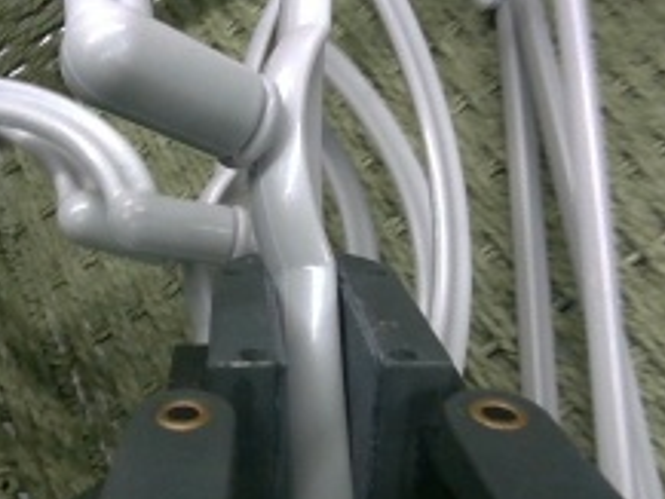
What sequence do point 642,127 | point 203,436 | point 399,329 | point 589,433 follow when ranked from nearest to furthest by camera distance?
point 203,436, point 399,329, point 589,433, point 642,127

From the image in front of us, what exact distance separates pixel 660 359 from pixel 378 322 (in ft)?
0.46

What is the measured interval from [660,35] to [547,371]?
0.12 meters

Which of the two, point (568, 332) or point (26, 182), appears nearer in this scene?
point (568, 332)

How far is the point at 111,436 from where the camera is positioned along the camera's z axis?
0.652ft

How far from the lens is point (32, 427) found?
6.49 inches

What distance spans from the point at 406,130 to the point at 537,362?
0.303 ft

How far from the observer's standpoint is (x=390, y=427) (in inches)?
3.12

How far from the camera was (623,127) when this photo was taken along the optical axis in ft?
0.74

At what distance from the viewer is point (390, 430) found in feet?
0.26

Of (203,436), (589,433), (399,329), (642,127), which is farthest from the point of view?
(642,127)

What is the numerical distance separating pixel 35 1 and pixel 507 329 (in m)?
0.19

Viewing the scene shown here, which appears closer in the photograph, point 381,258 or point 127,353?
point 127,353

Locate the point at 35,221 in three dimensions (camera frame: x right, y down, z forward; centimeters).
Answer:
(-10.9, -1.0, 23.1)

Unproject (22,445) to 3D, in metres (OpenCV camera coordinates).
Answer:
(-0.076, 0.048, 0.154)

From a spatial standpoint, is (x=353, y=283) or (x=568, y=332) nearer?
(x=353, y=283)

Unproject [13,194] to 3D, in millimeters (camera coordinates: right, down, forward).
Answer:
(-120, -21, 237)

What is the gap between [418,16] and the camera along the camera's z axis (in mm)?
250

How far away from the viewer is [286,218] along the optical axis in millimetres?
99

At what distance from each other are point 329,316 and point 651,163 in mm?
163

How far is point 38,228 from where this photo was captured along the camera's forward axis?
230mm

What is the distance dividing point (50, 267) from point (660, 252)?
0.639ft

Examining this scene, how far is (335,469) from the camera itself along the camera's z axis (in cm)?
8.5
